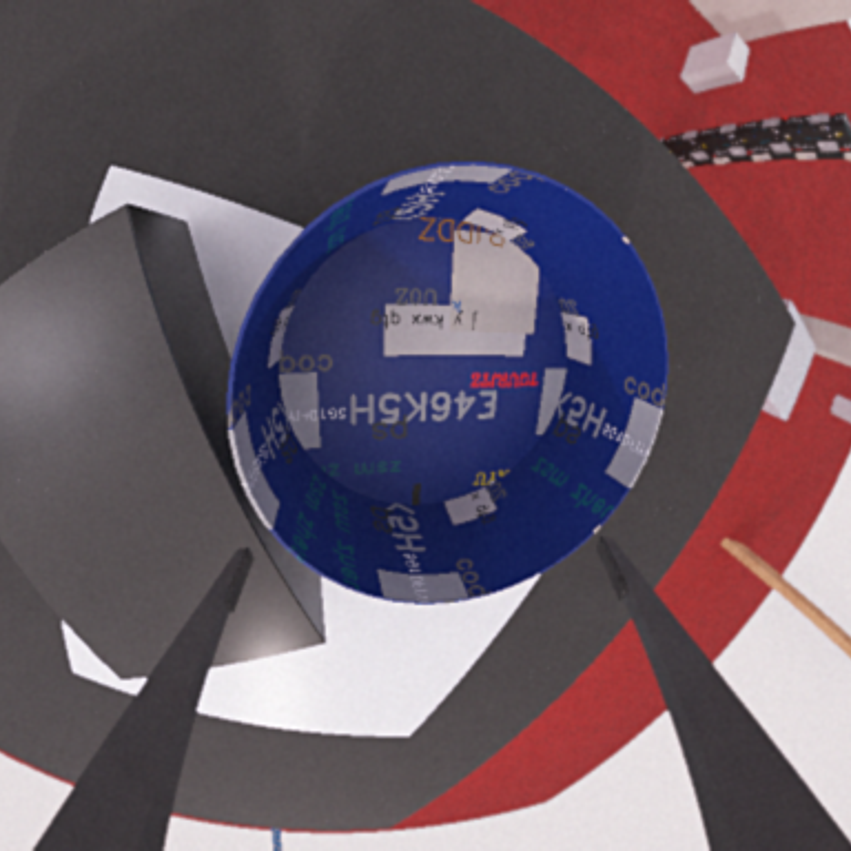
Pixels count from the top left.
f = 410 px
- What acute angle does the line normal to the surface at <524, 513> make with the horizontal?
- about 9°
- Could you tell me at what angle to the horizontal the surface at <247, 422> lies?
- about 83°
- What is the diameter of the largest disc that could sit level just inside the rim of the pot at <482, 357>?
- about 6.9 inches
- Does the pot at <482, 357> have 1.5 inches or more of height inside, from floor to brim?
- yes
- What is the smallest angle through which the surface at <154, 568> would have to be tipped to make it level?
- about 0°
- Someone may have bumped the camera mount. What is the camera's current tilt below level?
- about 64°
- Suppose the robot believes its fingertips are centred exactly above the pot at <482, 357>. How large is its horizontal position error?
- about 1.5 inches
